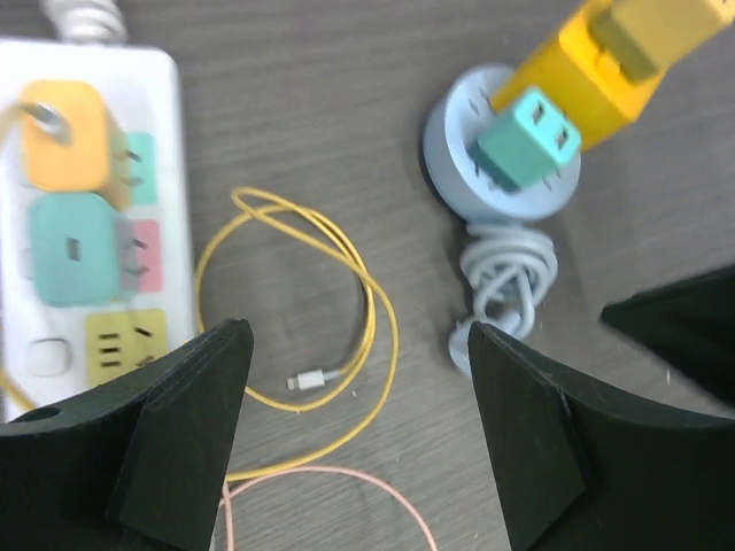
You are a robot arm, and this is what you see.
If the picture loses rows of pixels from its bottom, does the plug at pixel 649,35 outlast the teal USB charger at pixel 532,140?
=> Yes
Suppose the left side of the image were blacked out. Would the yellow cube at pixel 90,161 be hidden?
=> Yes
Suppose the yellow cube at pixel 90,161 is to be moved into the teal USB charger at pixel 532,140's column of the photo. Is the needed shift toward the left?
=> No
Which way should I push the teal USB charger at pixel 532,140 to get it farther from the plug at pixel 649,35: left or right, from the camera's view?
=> Left
